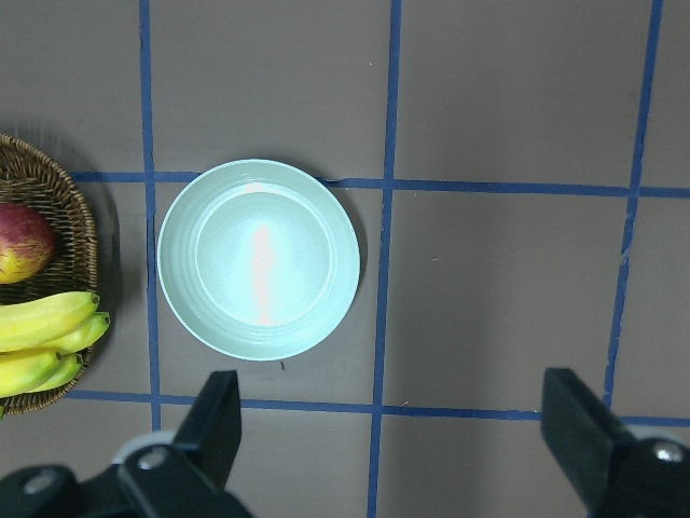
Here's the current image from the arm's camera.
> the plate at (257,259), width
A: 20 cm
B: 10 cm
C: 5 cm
A
